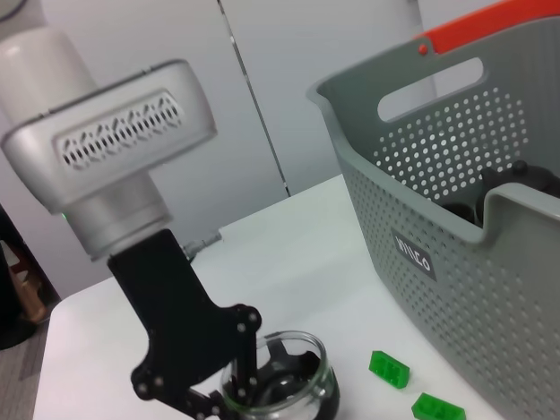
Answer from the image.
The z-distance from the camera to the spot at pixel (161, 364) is 13 inches.
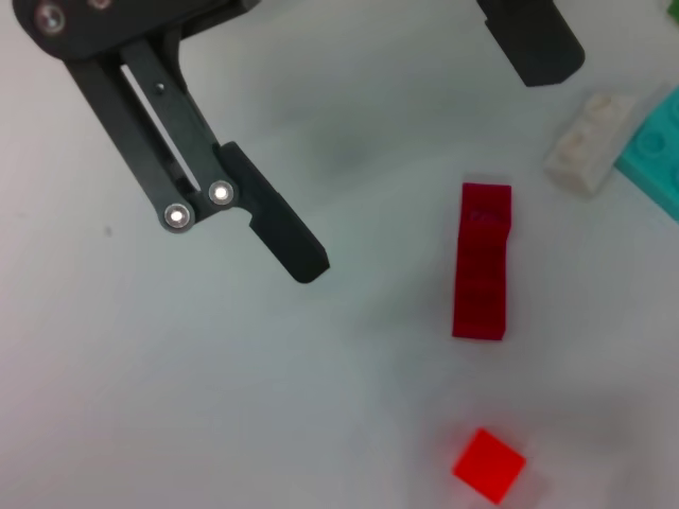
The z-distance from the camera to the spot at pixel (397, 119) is 9 inches.
